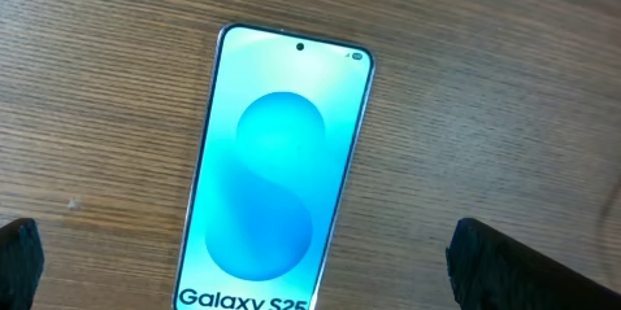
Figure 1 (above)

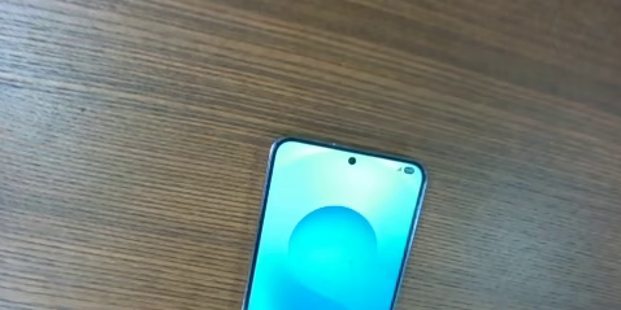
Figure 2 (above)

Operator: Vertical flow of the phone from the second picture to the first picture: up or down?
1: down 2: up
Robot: 2
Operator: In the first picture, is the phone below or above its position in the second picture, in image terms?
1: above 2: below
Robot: 1
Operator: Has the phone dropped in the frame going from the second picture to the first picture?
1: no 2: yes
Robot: 1
